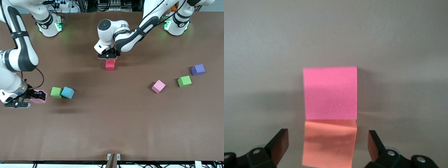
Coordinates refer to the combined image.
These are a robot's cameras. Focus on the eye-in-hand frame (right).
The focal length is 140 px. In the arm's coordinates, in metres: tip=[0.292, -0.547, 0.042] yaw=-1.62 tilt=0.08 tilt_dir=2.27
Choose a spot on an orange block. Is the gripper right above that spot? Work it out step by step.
Orange block: pixel (329, 142)
Where the gripper would land: (328, 136)
Error right in the image: about 0.001 m
Error up in the image: about -0.002 m
Image right, in the arm's axes = (cos(yaw), sin(yaw)) = (cos(-1.62), sin(-1.62)) = (-0.049, -0.999)
Image up, in the arm's axes = (-sin(yaw), cos(yaw)) = (0.999, -0.049)
Move = error right * image right + error up * image up = 0.001 * (-0.049, -0.999) + (-0.002) * (0.999, -0.049) = (-0.002, -0.001) m
Goal = tip + move = (0.292, -0.547) + (-0.002, -0.001) = (0.290, -0.548) m
Distance to move = sqrt((-0.002)^2 + (-0.001)^2) = 0.002 m
Lined up (within 0.02 m)? 0.002 < 0.02, so yes
